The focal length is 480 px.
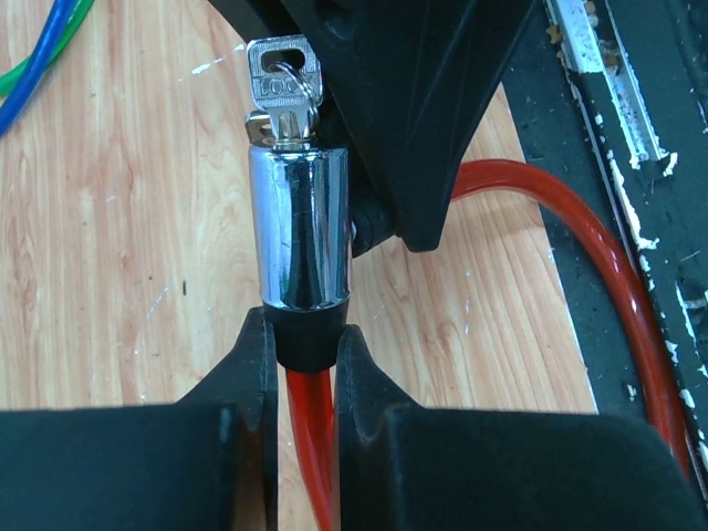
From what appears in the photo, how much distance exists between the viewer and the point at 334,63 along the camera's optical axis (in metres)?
0.10

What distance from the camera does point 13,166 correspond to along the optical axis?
378 mm

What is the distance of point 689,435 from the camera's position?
0.687 ft

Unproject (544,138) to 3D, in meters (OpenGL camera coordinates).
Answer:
(0.096, 0.064, -0.249)

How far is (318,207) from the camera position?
10.8cm

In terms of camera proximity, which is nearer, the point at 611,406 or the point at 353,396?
the point at 353,396

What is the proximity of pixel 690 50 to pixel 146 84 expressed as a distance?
0.33m

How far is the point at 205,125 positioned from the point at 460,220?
0.597 ft

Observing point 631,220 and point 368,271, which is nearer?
point 631,220

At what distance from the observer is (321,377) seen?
0.412 ft

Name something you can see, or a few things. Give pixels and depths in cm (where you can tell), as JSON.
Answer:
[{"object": "chrome lock cylinder", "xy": [301, 228], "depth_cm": 10.9}, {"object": "red cable", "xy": [318, 441]}]

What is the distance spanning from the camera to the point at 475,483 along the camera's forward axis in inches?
1.27

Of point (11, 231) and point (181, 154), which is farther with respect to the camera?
point (11, 231)

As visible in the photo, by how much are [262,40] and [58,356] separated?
320mm

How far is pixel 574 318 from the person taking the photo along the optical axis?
233mm

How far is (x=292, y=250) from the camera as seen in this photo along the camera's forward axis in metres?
0.11

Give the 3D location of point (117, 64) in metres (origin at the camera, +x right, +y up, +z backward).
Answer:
(-0.182, 0.155, -0.353)

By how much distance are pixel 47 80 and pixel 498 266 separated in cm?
39.0
